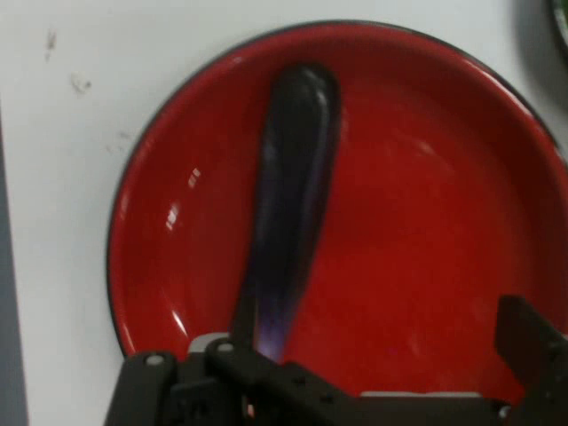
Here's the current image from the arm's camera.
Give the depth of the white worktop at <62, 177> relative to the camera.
32.6 cm
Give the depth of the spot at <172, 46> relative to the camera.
31.9 cm
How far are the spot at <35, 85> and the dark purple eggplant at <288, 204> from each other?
17.4 cm
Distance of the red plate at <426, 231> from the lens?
31.1 cm
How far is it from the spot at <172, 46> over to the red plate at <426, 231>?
18.4 cm
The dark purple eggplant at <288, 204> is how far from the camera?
29.4 cm
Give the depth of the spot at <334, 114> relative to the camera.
29.5 cm
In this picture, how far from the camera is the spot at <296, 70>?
29.0 cm
